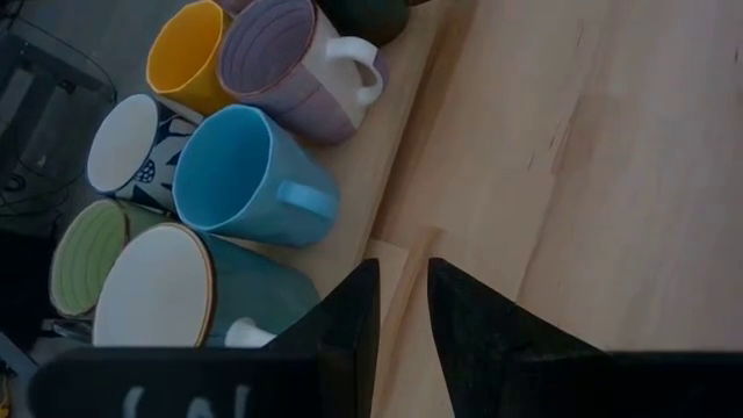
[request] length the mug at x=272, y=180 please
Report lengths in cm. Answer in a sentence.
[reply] The estimate for the length of the mug at x=272, y=180 is 11 cm.
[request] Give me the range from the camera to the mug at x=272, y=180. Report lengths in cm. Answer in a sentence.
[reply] The camera sees the mug at x=272, y=180 at a depth of 23 cm.
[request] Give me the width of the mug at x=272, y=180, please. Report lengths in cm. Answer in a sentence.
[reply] Edge to edge, the mug at x=272, y=180 spans 8 cm.
